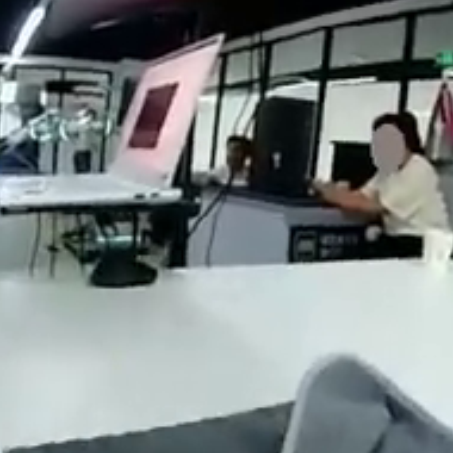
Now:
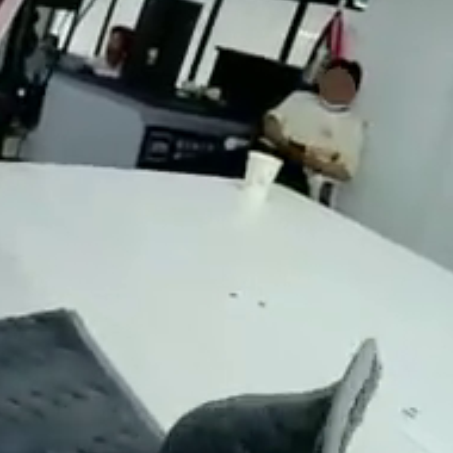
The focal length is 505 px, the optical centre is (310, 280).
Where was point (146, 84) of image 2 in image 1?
[279, 187]
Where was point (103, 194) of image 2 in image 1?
[300, 285]
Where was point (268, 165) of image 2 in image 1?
[443, 241]
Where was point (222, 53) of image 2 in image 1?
[338, 146]
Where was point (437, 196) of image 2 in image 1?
out of view
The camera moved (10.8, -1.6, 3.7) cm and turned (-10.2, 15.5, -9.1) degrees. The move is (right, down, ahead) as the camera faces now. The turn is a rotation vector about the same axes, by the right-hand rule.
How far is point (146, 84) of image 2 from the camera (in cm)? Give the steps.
Match in image 1: (279, 187)
Lens distortion: too large to triangulate
Depth by eye: about 265.7 cm
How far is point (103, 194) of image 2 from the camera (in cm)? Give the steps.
Match in image 1: (300, 285)
Lens distortion: too large to triangulate
Depth by eye: about 71.7 cm
